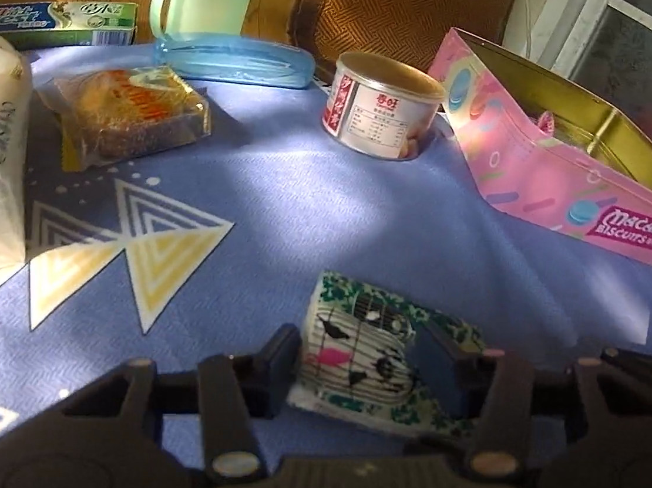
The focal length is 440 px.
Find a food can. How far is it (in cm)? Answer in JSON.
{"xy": [382, 105], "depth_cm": 29.5}
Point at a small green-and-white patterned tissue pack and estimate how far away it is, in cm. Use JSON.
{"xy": [364, 352], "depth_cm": 14.9}
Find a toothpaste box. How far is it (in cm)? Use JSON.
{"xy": [50, 20], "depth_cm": 29.8}
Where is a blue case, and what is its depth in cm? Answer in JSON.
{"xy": [232, 61], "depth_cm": 33.8}
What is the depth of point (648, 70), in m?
0.59
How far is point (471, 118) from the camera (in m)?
0.38
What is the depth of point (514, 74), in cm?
56.1
